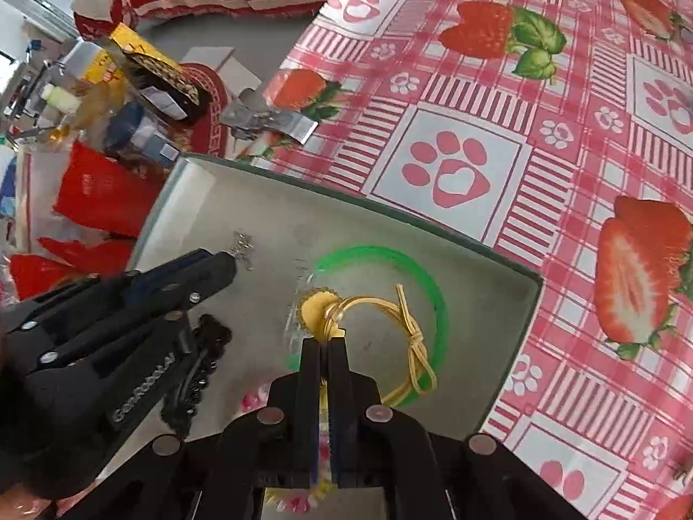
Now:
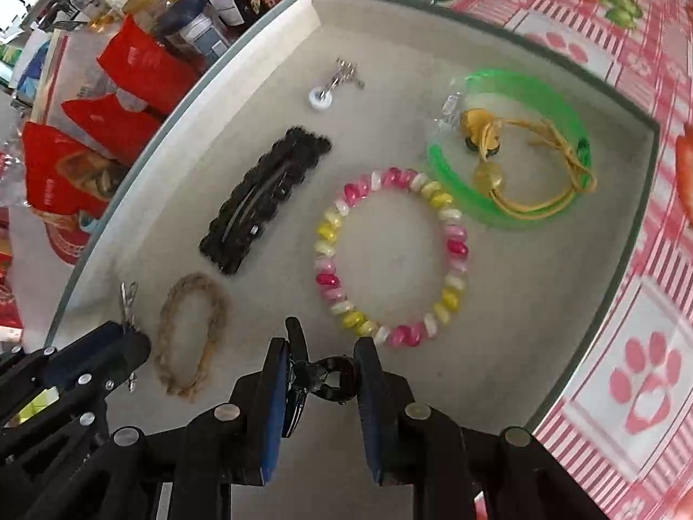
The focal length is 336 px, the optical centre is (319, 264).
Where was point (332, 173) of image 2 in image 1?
[237, 359]
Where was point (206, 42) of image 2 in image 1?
[153, 149]
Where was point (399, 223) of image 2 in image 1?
hidden
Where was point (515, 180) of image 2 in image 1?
[383, 357]
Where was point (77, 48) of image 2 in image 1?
[41, 164]
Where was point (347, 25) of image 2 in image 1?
[234, 187]
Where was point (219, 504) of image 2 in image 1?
on the gripper
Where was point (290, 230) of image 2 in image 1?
[217, 406]
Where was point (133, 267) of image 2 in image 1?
hidden
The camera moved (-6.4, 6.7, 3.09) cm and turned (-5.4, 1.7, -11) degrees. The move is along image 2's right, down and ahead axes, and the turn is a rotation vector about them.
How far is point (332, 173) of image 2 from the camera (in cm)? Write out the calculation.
Match in image 1: (237, 359)
Lens distortion: small
With the camera's turn undone = (237, 359) rotated by (5.4, -1.7, 11) degrees = (215, 308)
Disparity in y = 308 − 173 = 135 px
Pixels from centre = 308 − 264 = 44 px
Depth = (focal length × move down − pixels from centre × move ahead) / disparity = (336 × 6.7 − 44 × 3.09) / 135 = (2251.2 − 135.96) / 135 = 2115.24 / 135 = 15.7 cm
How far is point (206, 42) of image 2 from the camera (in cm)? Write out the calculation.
Match in image 1: (153, 149)
Lens distortion: too large to triangulate
Estimated depth ≈ 42.9 cm
